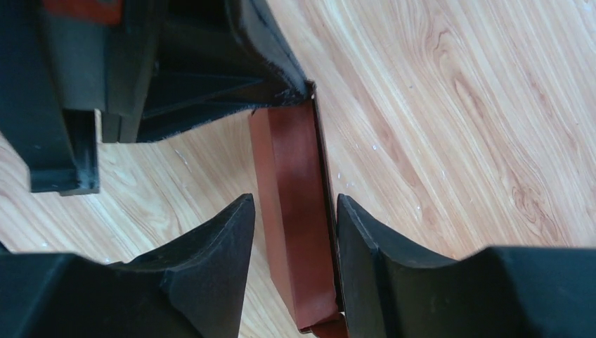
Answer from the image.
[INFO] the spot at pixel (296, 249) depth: 156 millimeters.
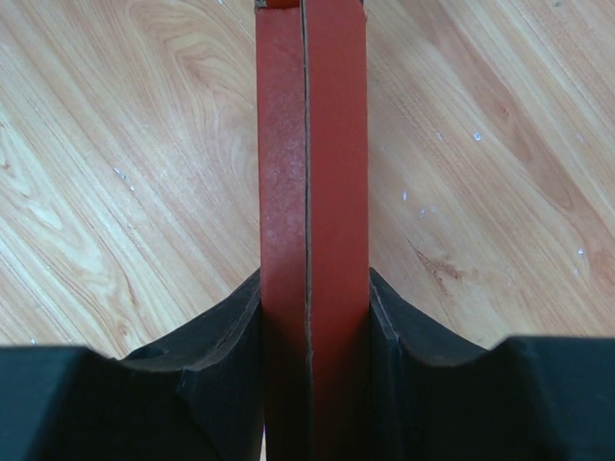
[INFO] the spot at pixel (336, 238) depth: 90 millimeters.
